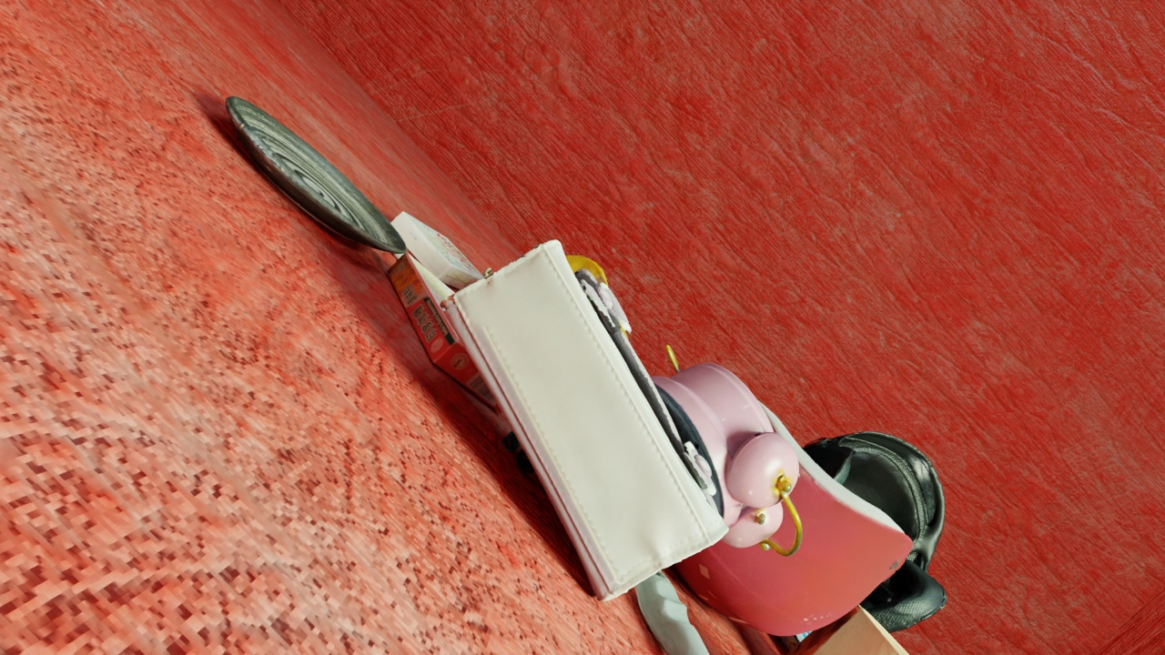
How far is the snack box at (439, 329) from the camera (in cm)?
67.2
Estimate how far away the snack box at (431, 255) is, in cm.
96.9
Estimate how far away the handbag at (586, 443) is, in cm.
53.3
